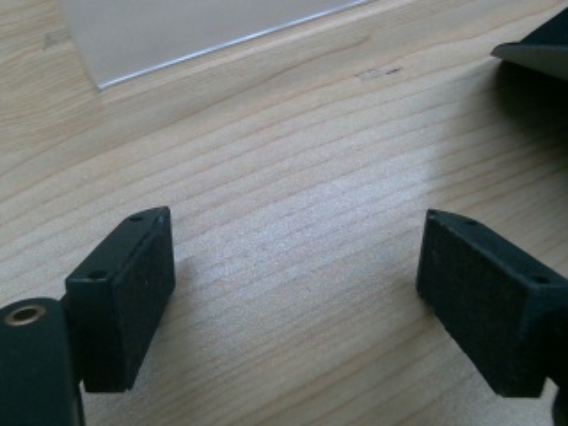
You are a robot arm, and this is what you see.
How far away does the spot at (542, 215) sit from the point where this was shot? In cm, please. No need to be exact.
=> 12
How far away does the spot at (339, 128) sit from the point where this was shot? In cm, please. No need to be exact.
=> 13
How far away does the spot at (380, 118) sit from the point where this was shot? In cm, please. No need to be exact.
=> 14
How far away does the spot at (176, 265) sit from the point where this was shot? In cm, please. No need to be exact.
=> 11
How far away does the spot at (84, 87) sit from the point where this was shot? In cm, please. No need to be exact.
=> 14
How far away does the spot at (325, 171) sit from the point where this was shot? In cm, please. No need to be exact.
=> 13
